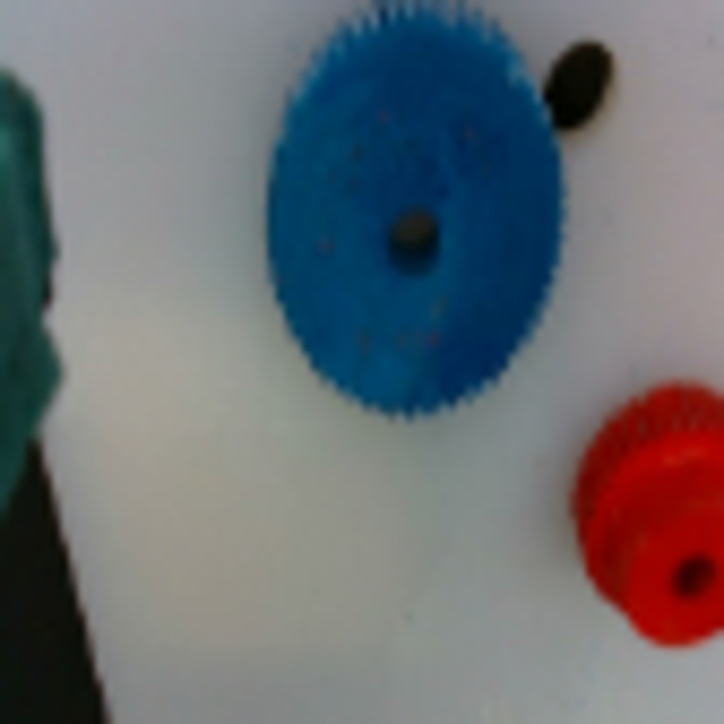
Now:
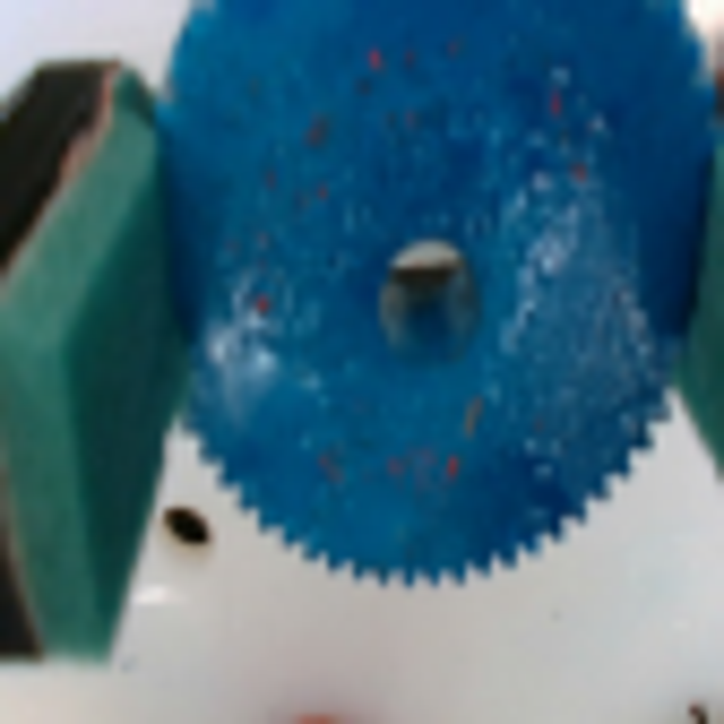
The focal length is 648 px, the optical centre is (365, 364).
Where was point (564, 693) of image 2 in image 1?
out of view
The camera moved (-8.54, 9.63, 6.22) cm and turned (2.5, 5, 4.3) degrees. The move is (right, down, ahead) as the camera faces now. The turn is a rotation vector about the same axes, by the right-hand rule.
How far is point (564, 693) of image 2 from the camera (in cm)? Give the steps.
Match in image 1: out of view, so can't triangulate
Depth ≈ 33.3 cm
